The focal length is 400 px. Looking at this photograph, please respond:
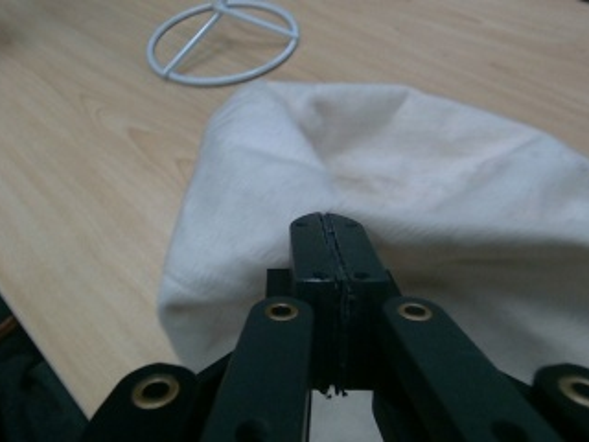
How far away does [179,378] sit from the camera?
58 millimetres

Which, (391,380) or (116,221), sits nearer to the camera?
(391,380)

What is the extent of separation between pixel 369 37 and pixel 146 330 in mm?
297

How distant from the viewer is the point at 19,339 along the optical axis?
0.987ft

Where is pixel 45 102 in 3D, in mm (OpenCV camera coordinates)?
(-207, -99, 326)

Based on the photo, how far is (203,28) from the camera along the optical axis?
335 millimetres

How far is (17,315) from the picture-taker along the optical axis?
21.4 centimetres

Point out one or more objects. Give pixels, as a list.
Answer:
- white cloth (451, 185)
- ring (221, 43)

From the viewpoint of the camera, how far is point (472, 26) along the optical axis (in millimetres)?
350

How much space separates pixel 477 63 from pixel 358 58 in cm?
9.4

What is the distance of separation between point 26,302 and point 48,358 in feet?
0.128

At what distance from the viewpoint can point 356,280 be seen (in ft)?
0.263

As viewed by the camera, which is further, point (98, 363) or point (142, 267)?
point (142, 267)

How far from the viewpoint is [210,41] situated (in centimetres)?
36.3

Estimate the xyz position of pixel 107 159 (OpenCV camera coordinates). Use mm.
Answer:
(-132, -44, 280)

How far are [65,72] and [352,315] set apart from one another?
377 mm

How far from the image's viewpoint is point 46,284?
22.4 centimetres

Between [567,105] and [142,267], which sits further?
[567,105]
